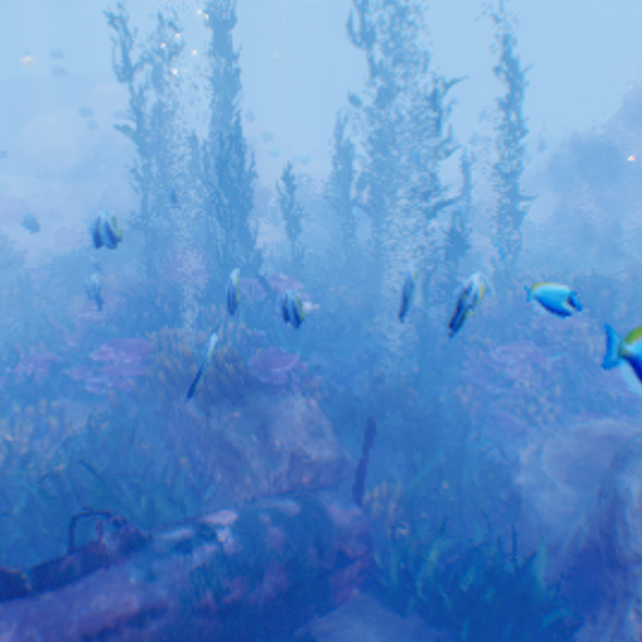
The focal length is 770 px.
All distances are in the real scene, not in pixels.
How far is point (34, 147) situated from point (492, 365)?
3085cm

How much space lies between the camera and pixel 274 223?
26.5 m

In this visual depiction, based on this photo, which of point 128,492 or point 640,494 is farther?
point 128,492

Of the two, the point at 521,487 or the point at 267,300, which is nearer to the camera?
the point at 521,487

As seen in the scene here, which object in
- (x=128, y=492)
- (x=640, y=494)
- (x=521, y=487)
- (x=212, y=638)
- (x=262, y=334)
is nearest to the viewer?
(x=212, y=638)

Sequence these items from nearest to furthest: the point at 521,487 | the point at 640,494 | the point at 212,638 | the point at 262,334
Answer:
the point at 212,638 → the point at 640,494 → the point at 521,487 → the point at 262,334

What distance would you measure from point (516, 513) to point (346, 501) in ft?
9.93

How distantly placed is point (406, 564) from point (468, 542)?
4.93 feet

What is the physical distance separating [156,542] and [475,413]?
29.4 ft

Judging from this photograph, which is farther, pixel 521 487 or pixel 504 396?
pixel 504 396

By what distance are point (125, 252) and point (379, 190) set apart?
9.05 metres

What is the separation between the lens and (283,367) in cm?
1310

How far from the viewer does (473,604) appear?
29.1 ft

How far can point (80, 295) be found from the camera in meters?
18.5

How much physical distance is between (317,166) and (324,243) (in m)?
22.7

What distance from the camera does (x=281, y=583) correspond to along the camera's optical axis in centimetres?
855

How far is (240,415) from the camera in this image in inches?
458

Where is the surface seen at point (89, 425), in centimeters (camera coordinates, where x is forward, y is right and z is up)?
(1127, -346, -148)

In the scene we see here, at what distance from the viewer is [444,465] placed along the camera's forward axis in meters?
12.5

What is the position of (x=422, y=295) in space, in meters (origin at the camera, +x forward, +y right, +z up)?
(15.48, 1.89, 0.60)

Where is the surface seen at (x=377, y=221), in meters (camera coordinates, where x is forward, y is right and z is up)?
(19.91, 1.34, 2.67)

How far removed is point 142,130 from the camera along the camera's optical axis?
17622mm

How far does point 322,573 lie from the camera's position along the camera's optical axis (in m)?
9.05
